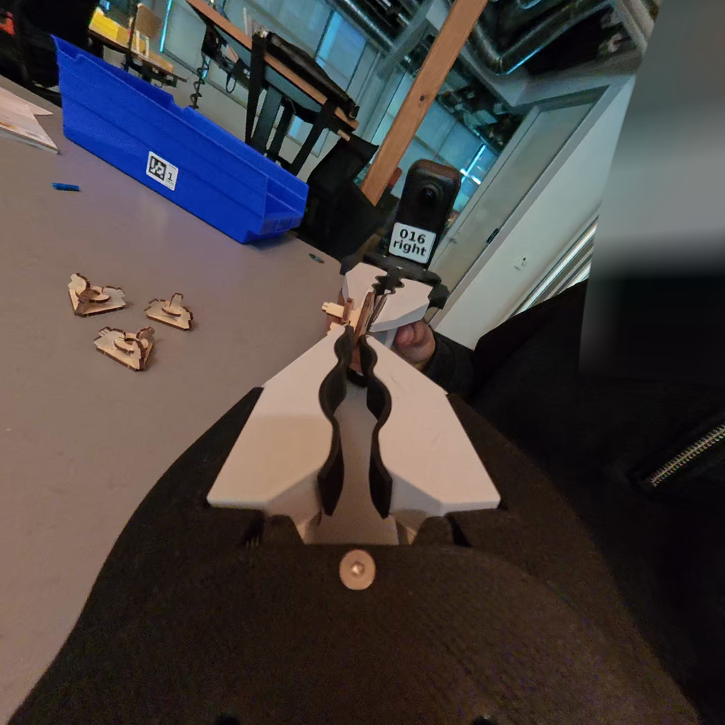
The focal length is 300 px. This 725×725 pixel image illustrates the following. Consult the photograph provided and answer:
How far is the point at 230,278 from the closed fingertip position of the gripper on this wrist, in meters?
0.265

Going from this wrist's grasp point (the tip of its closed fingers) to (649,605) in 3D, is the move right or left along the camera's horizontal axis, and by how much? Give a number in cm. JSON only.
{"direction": "right", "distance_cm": 16.2}

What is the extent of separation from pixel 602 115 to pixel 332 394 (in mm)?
3468

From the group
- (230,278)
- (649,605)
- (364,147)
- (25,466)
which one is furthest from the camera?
(364,147)

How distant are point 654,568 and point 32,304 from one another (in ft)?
1.346

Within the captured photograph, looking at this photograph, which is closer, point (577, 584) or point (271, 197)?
point (577, 584)

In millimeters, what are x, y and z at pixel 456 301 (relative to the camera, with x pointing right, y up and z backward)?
(979, 638, -3162)

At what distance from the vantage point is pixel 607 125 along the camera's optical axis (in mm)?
2361

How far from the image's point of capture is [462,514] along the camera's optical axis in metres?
0.063

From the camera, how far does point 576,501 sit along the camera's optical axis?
0.757 feet

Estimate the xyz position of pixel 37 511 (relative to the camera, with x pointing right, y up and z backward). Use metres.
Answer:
(-0.127, -0.058, -0.119)

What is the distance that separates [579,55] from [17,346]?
4.329 m

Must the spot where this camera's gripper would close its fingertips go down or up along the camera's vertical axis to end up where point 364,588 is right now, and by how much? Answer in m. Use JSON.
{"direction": "down", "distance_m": 0.052}

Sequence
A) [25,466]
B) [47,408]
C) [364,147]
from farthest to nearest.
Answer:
[364,147] > [47,408] > [25,466]

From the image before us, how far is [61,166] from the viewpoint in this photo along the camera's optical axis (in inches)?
13.47

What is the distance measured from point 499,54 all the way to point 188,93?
4.455 m

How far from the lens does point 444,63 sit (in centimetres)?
223.0

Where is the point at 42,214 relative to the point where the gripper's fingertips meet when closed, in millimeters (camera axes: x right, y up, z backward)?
(-273, 112, -107)

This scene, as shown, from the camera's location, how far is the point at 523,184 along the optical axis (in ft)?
9.878

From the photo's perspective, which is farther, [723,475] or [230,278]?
[230,278]

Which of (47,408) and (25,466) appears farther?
(47,408)

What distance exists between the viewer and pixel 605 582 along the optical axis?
5.3cm

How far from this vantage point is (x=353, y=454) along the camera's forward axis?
9.23 inches

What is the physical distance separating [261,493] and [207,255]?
37.5 cm

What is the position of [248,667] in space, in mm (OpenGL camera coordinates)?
(-15, -41, -40)

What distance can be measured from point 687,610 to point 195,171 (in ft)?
1.991

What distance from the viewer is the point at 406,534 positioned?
19.0 cm
